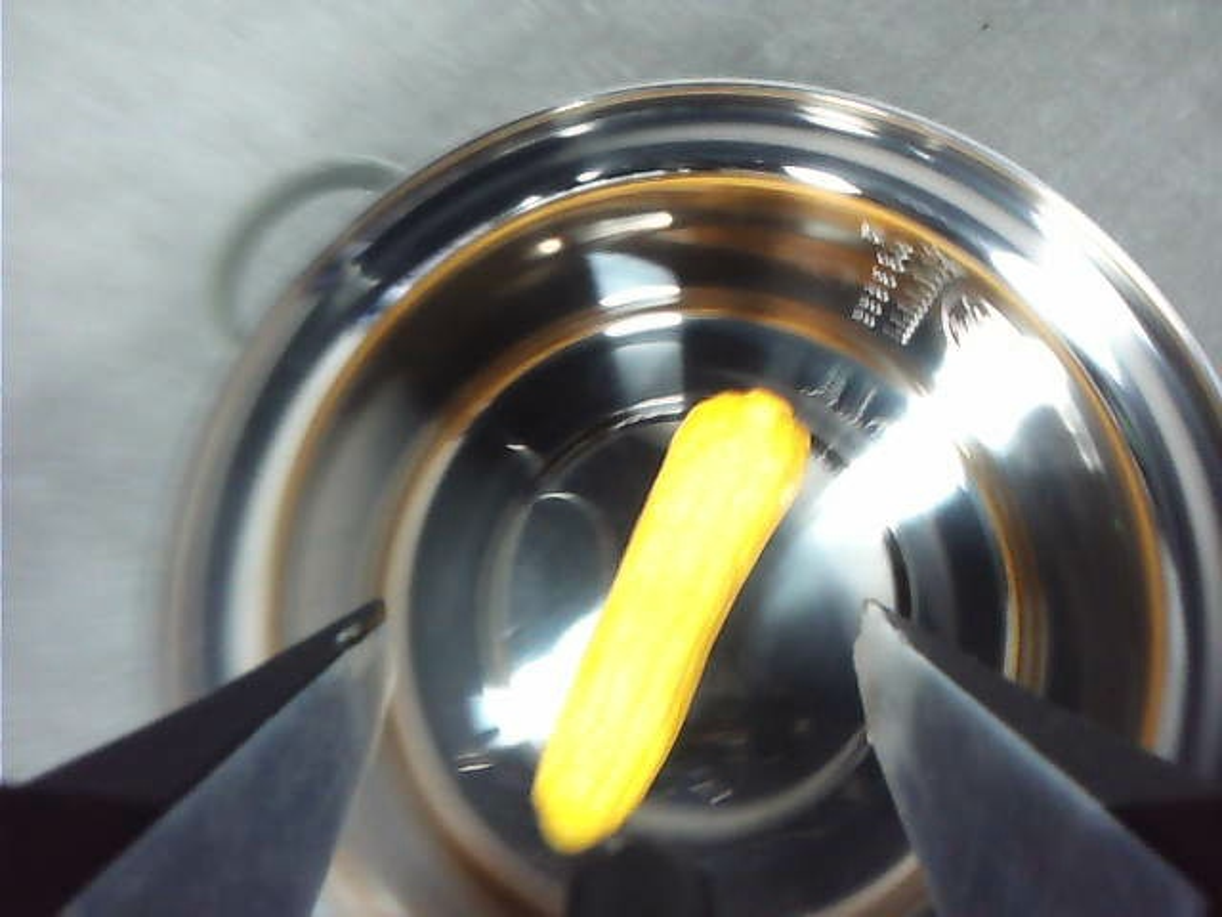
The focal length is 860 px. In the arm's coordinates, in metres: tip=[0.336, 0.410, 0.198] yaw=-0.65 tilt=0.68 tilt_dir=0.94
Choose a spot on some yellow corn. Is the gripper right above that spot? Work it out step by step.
Yellow corn: at (678, 591)
Going straight down, the gripper lands at: (626, 665)
Gap right in the image ≈ 0.014 m
Gap up in the image ≈ 0.019 m
Image right, in the arm's axes = (cos(yaw), sin(yaw)) = (cos(-0.65), sin(-0.65)) = (0.796, -0.605)
Image up, in the arm's axes = (-sin(yaw), cos(yaw)) = (0.605, 0.796)
Move = gap right · image right + gap up · image up = 0.014 · (0.796, -0.605) + 0.019 · (0.605, 0.796) = (0.023, 0.007) m
Goal = tip + move = (0.336, 0.410) + (0.023, 0.007) = (0.359, 0.417) m
Distance to move = √(0.023² + 0.007²) = 0.024 m
Lined up (within 0.02 m)? 0.024 ≥ 0.02, so no
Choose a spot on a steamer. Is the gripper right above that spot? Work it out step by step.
Steamer: at (247, 480)
Going straight down, the gripper lands at: (626, 665)
Gap right in the image ≈ -0.086 m
Gap up in the image ≈ 0.037 m
Image right, in the arm's axes = (cos(yaw), sin(yaw)) = (cos(-0.65), sin(-0.65)) = (0.796, -0.605)
Image up, in the arm's axes = (-sin(yaw), cos(yaw)) = (0.605, 0.796)
Move = gap right · image right + gap up · image up = -0.086 · (0.796, -0.605) + 0.037 · (0.605, 0.796) = (-0.046, 0.081) m
Goal = tip + move = (0.336, 0.410) + (-0.046, 0.081) = (0.290, 0.491) m
Distance to move = √((-0.046)² + 0.081²) = 0.093 m
Lined up (within 0.02 m)? 0.093 ≥ 0.02, so no
